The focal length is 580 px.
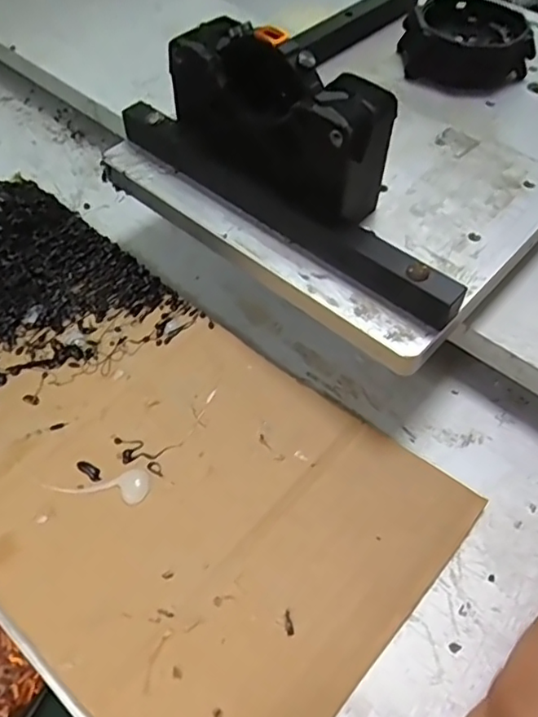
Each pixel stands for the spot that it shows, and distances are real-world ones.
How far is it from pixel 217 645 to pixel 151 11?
33.5cm

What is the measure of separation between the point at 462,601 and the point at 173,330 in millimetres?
135

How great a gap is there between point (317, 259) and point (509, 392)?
0.291 feet

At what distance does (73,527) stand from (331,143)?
0.462 feet

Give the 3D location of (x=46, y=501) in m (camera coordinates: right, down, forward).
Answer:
(-0.069, 0.045, 0.183)

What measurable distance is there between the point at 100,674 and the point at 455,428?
0.449 feet

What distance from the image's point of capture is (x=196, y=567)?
173mm

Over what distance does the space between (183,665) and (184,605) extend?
1.5cm

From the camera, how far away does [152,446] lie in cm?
19.5

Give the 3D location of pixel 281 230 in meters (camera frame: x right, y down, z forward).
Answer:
(0.004, -0.045, 0.206)

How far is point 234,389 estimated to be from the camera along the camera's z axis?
20.9 cm

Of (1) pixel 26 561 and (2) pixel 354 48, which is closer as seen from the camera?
(1) pixel 26 561

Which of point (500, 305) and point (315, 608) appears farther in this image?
point (500, 305)

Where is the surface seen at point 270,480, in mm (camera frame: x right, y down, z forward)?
(0, 40, 189)

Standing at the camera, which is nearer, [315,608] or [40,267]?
[315,608]

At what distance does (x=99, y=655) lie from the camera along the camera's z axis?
0.159m

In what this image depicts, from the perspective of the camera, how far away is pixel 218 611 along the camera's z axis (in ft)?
0.544

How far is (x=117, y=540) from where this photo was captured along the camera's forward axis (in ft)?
0.580

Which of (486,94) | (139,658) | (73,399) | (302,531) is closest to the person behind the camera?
(139,658)

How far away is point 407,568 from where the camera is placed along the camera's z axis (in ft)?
0.571

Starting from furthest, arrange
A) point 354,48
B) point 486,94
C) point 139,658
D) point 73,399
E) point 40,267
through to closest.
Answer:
point 354,48 > point 486,94 > point 40,267 > point 73,399 > point 139,658

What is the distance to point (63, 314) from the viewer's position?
0.227 metres

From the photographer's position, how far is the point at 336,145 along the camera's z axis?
17.8cm
